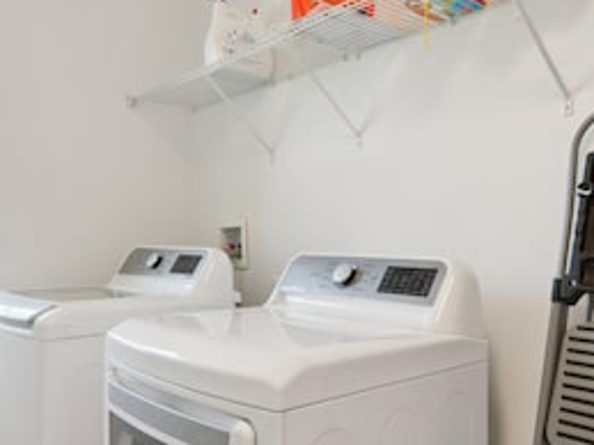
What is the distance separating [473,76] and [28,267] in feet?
6.03

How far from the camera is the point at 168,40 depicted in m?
2.92

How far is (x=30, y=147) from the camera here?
2.51 metres

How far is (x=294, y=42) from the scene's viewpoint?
79.0 inches

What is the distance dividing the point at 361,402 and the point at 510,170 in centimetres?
79

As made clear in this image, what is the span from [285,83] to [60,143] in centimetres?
98

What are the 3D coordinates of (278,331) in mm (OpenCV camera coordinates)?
(-42, 252, 1396)

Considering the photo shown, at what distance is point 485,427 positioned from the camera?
1447mm

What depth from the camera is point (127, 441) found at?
4.62ft

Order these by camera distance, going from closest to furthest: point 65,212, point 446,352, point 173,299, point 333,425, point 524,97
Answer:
point 333,425, point 446,352, point 524,97, point 173,299, point 65,212

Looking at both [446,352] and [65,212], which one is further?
[65,212]

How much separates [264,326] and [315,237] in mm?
781

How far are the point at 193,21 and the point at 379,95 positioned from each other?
1.37 meters

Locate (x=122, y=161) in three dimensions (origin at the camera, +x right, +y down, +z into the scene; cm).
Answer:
(-77, -26, 276)

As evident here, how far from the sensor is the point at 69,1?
2.64 m

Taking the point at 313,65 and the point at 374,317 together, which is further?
the point at 313,65

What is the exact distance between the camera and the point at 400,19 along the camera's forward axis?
179 centimetres

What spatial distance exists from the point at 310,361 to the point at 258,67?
4.90 ft

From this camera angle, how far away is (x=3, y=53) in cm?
246

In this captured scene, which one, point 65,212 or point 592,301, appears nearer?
point 592,301

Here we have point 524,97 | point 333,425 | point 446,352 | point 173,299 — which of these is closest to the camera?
point 333,425

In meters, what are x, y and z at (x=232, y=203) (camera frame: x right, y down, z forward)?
(-0.28, -0.08, 2.65)

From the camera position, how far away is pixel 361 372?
113cm
